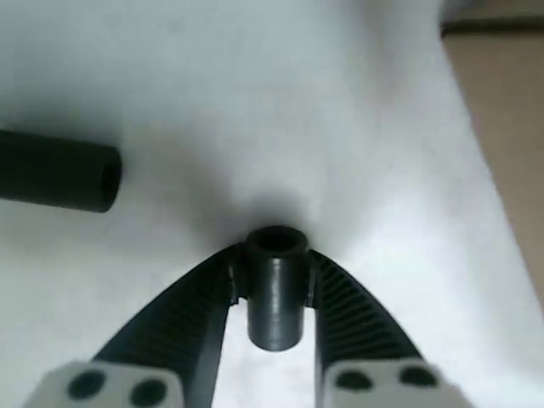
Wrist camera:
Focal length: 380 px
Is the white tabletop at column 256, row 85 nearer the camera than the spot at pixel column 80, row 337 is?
yes
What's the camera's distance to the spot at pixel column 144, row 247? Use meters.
Around 0.110 meters.
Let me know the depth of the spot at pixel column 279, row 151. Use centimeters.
9.8 centimeters or so.
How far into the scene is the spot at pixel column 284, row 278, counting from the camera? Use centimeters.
The depth is 10.7 centimeters.
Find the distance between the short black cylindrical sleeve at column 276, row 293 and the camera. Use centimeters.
Close to 10.8 centimeters.
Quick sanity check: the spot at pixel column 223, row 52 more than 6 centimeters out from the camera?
yes
